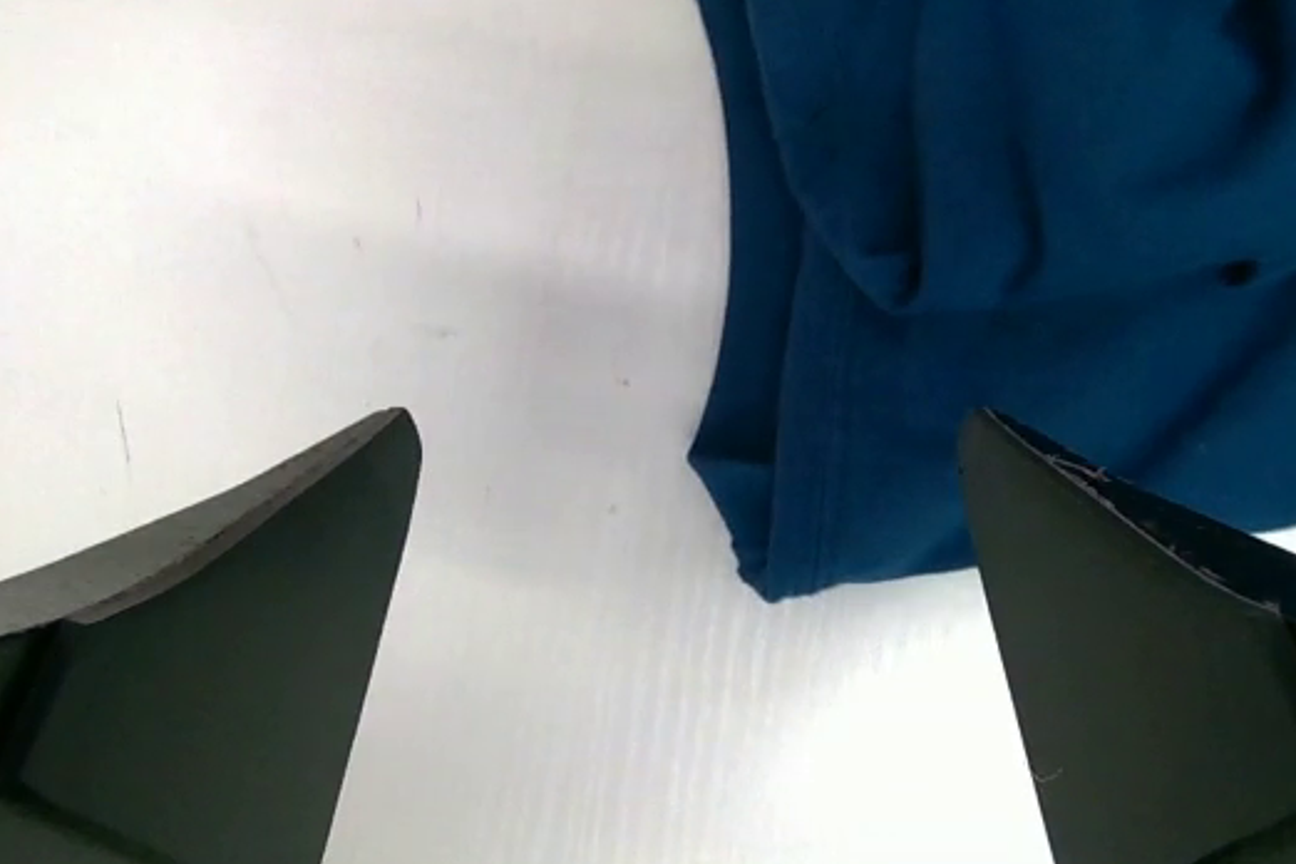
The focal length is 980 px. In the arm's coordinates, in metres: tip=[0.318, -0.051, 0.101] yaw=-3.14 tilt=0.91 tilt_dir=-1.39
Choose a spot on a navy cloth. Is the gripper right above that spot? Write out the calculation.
Navy cloth: pixel (1096, 1)
Spot straight below the gripper: (771, 392)
Offset right in the picture ≈ 0.074 m
Offset up in the picture ≈ 0.087 m
Picture right, in the arm's axes = (cos(yaw), sin(yaw)) = (cos(-3.14), sin(-3.14)) = (-1.000, -0.002)
Picture up, in the arm's axes = (-sin(yaw), cos(yaw)) = (0.002, -1.000)
Move = offset right × picture right + offset up × picture up = 0.074 × (-1.000, -0.002) + 0.087 × (0.002, -1.000) = (-0.074, -0.087) m
Goal = tip + move = (0.318, -0.051) + (-0.074, -0.087) = (0.244, -0.138) m
Distance to move = √((-0.074)² + (-0.087)²) = 0.114 m
Lined up (within 0.02 m)? 0.114 ≥ 0.02, so no
